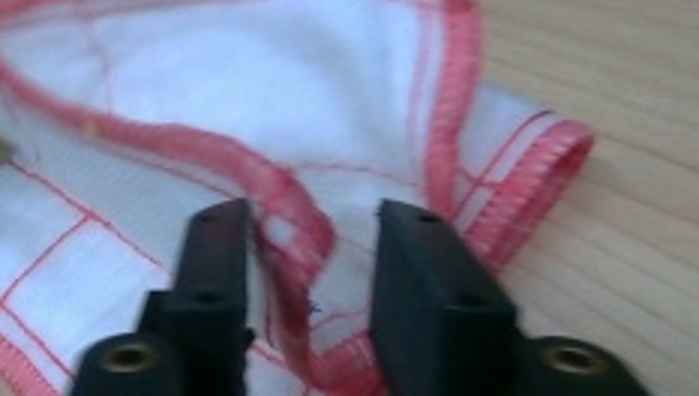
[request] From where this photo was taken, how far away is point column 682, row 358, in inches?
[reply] 5.7 inches.
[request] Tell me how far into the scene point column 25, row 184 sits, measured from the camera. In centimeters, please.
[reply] That's 18.3 centimeters.
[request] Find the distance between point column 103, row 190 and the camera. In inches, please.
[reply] 6.9 inches.
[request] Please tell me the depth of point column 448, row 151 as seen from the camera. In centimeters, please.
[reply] 15.9 centimeters, roughly.
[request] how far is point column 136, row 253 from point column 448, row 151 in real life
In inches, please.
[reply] Around 3.2 inches.
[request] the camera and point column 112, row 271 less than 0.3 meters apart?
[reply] Yes.
